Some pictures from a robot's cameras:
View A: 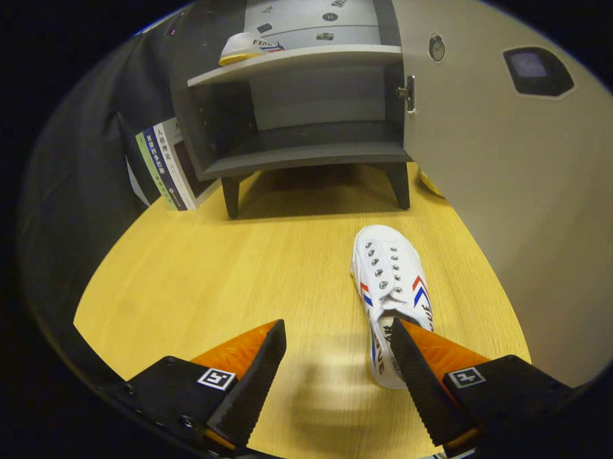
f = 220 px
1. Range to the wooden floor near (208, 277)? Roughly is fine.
32 cm
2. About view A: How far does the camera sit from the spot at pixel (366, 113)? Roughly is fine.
47 cm
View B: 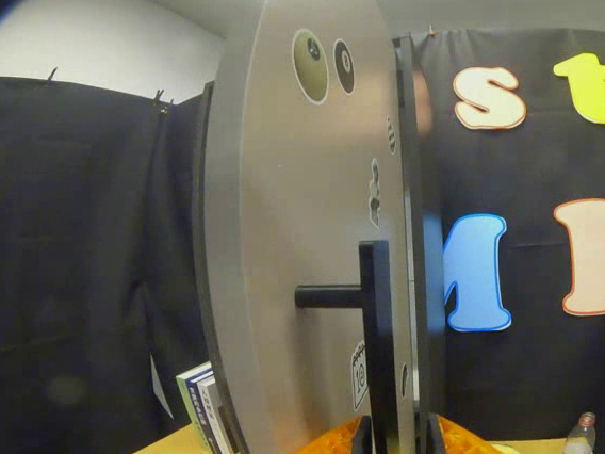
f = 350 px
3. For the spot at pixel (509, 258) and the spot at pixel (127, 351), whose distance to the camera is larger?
The spot at pixel (127, 351)
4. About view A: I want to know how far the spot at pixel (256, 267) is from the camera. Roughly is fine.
32 cm
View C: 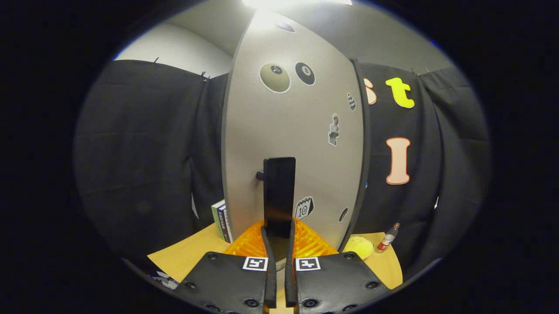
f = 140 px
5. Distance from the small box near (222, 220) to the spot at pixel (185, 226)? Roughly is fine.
58 cm
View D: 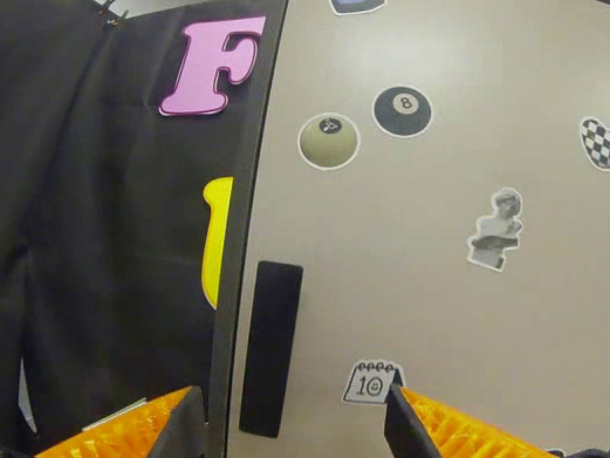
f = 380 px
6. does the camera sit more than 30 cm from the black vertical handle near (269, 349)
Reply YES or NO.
NO
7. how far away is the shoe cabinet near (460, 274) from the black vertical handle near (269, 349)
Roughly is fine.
14 cm
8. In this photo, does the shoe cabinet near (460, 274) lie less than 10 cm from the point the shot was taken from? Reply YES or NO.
NO
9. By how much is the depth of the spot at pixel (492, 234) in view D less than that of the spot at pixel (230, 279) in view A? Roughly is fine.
6 cm
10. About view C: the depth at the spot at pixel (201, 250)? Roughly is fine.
49 cm
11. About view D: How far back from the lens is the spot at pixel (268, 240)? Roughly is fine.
27 cm
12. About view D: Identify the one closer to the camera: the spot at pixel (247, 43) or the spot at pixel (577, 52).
The spot at pixel (577, 52)
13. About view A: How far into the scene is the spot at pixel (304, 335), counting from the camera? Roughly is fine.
22 cm
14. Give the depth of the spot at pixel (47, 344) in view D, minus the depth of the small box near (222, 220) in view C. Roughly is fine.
19 cm
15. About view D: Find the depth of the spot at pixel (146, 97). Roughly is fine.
84 cm
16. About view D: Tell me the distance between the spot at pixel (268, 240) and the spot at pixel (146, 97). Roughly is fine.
77 cm
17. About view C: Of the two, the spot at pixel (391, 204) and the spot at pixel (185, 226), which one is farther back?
The spot at pixel (185, 226)
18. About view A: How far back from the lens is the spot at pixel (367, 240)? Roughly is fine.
23 cm
